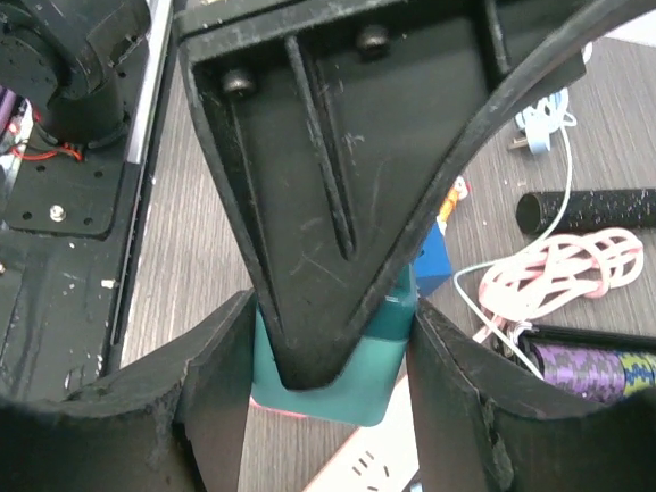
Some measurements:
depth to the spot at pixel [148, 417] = 6.5 cm.
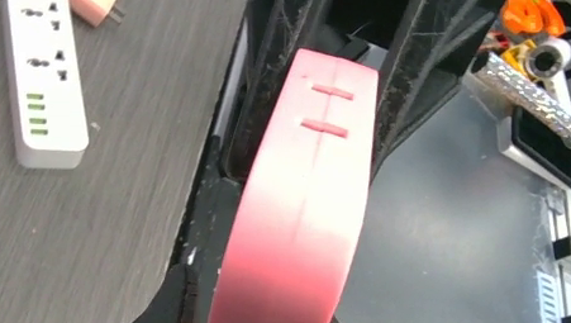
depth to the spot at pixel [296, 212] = 7.3 cm.
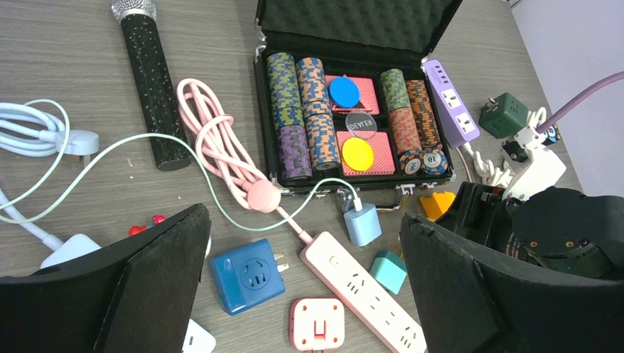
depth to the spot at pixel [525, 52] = 76.3 cm.
